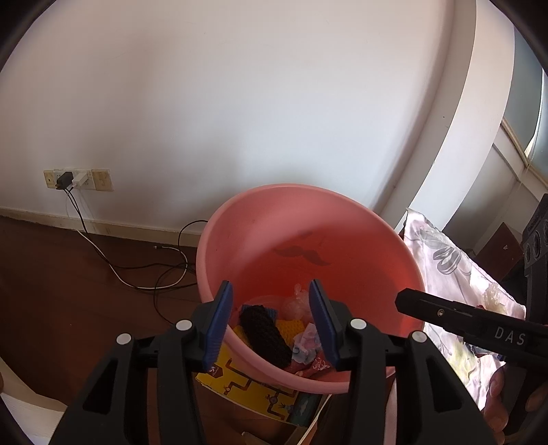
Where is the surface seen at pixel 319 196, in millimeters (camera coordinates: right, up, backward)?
(59, 45, -259)

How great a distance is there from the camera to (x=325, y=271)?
320mm

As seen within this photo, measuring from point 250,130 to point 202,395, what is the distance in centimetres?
75.2

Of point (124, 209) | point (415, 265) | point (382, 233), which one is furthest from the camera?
point (124, 209)

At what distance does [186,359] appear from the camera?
0.205 ft

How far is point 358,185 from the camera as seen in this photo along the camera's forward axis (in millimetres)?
644

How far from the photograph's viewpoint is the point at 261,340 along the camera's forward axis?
0.25 meters

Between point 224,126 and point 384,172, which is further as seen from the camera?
point 384,172

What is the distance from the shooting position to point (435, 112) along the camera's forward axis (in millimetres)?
415

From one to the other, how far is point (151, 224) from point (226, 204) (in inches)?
26.04

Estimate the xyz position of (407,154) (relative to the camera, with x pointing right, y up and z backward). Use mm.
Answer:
(441, 255, -557)

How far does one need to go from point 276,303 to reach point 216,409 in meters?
0.42

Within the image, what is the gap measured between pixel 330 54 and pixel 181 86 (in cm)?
38.0

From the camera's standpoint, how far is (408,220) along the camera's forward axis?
0.30m

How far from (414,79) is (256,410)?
2.784ft

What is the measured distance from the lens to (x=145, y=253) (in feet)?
2.34

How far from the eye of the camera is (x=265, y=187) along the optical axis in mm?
233

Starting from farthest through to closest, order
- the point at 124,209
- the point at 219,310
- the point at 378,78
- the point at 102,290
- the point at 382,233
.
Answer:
the point at 124,209
the point at 102,290
the point at 378,78
the point at 382,233
the point at 219,310

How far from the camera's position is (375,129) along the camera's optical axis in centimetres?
50.7

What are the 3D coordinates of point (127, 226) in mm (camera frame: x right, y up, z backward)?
(-575, 23, -693)

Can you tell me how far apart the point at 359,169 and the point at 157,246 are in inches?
30.90

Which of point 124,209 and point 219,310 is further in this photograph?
point 124,209
